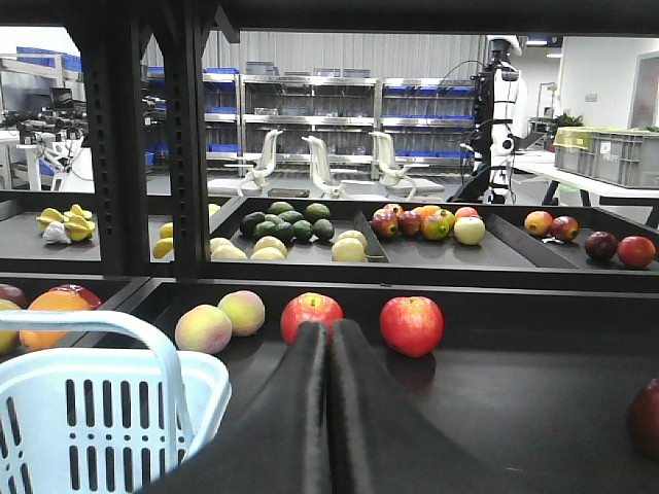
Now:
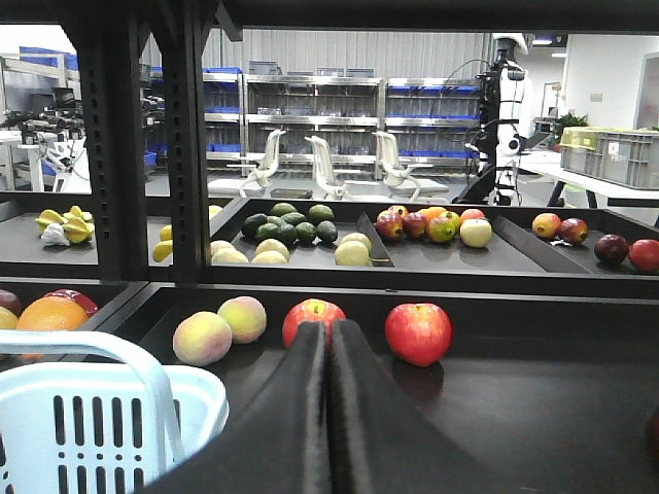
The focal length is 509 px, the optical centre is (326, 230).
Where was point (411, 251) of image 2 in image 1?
[406, 248]
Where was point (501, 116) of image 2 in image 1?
[495, 116]
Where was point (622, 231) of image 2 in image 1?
[612, 228]
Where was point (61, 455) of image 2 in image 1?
[72, 436]
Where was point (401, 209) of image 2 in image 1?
[396, 207]
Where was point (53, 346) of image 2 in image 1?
[73, 324]
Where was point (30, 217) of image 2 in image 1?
[31, 216]
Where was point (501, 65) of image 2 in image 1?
[495, 66]
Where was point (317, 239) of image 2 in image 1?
[314, 236]
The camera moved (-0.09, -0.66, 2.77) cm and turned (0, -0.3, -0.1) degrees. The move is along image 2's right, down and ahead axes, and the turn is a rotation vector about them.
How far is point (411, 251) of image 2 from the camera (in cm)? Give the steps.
In image 1: (406, 248)
Lens distortion: small
Without the rotation = (406, 248) rotated by (0, 0.3, 0.1) degrees = (409, 248)
Shift in y = 248 − 251 = -3 px, too small to triangulate
Depth ≈ 135.2 cm
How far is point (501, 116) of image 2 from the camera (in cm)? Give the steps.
In image 1: (495, 116)
Lens distortion: small
Without the rotation = (495, 116) rotated by (0, 0.3, 0.1) degrees = (498, 116)
Shift in x = 498 − 501 = -3 px, too small to triangulate
Depth ≈ 227.9 cm
